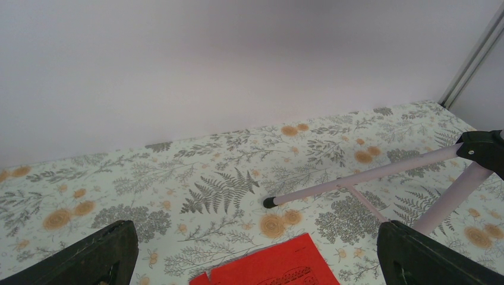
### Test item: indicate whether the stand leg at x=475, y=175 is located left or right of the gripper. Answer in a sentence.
Relative to the end effector, the stand leg at x=475, y=175 falls on the right.

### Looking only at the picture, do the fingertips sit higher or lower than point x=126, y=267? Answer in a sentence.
In the picture, the fingertips appear higher than point x=126, y=267.

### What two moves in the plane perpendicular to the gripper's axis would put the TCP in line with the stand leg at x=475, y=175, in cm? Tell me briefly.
You'd move 22.9cm right and 7.3cm down.

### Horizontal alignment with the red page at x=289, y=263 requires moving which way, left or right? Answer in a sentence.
For alignment with the red page at x=289, y=263, the direction of travel is right.

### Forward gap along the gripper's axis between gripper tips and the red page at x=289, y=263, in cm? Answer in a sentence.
For the fingertips to be even with the red page at x=289, y=263, the arm must advance 20.9cm.

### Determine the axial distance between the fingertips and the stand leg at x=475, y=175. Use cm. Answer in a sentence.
The stand leg at x=475, y=175 lies ahead of the gripper tips, along the gripper axis, by 15.9cm.

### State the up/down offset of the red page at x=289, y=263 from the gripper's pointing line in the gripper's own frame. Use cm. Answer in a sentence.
On the wrist cam picture, the red page at x=289, y=263 is away from where the fingers aim, vertically, by 26.7cm down.

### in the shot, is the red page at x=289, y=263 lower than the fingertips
Yes.

